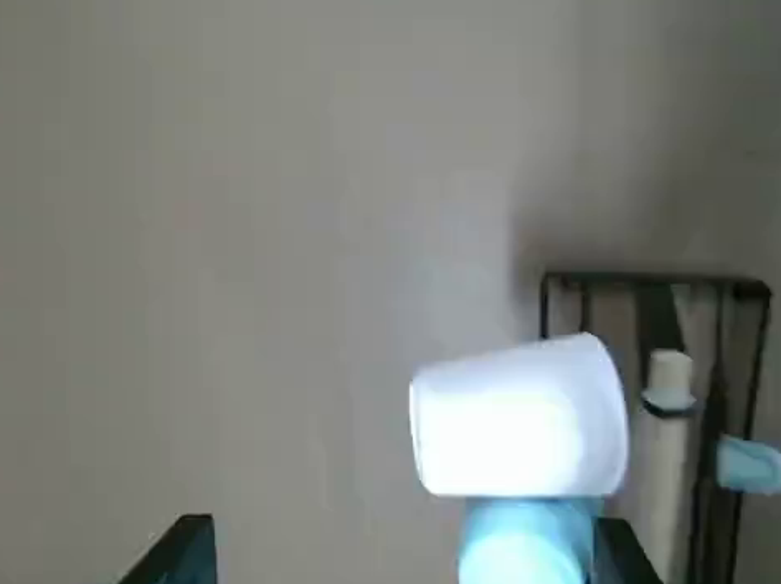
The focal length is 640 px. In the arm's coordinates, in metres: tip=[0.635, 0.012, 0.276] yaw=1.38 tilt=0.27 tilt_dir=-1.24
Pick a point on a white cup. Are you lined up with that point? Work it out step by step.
White cup: at (522, 423)
Spot straight below the gripper: (500, 354)
Offset right in the image ~ 0.012 m
Offset up in the image ~ -0.022 m
Image right, in the arm's axes = (cos(yaw), sin(yaw)) = (cos(1.38), sin(1.38)) = (0.190, 0.982)
Image up, in the arm's axes = (-sin(yaw), cos(yaw)) = (-0.982, 0.190)
Move = offset right * image right + offset up * image up = 0.012 * (0.190, 0.982) + (-0.022) * (-0.982, 0.190) = (0.024, 0.008) m
Target = tip + move = (0.635, 0.012) + (0.024, 0.008) = (0.659, 0.020) m
Length of the move = sqrt(0.024**2 + 0.008**2) = 0.025 m
Lined up (within 0.02 m)? 0.025 >= 0.02, so no
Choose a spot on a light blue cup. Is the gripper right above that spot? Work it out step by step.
Light blue cup: at (525, 560)
Spot straight below the gripper: (500, 354)
Offset right in the image ~ 0.016 m
Offset up in the image ~ -0.088 m
Image right, in the arm's axes = (cos(yaw), sin(yaw)) = (cos(1.38), sin(1.38)) = (0.190, 0.982)
Image up, in the arm's axes = (-sin(yaw), cos(yaw)) = (-0.982, 0.190)
Move = offset right * image right + offset up * image up = 0.016 * (0.190, 0.982) + (-0.088) * (-0.982, 0.190) = (0.089, -0.001) m
Target = tip + move = (0.635, 0.012) + (0.089, -0.001) = (0.724, 0.011) m
Length of the move = sqrt(0.089**2 + (-0.001)**2) = 0.089 m
Lined up (within 0.02 m)? 0.089 >= 0.02, so no
